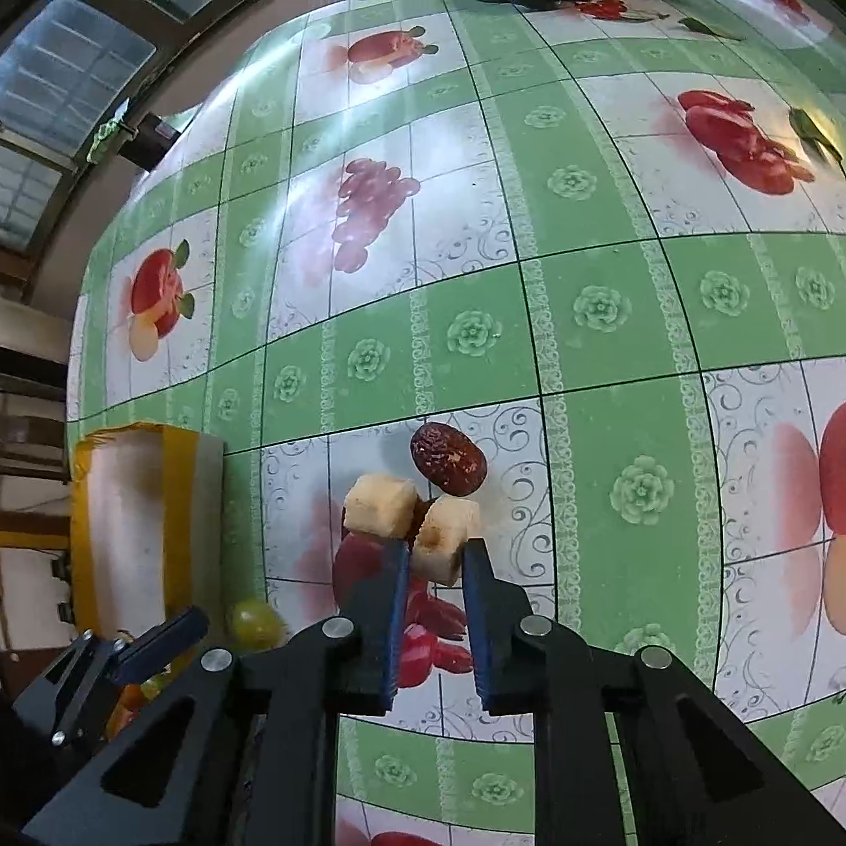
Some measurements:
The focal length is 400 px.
Input: Is the dark red date wider than what fits between fingers that open to 4 cm?
(1) No
(2) Yes
Output: 1
Input: From this view, does the pale banana chunk appear wider than 2.5 cm?
(1) Yes
(2) No
Output: 2
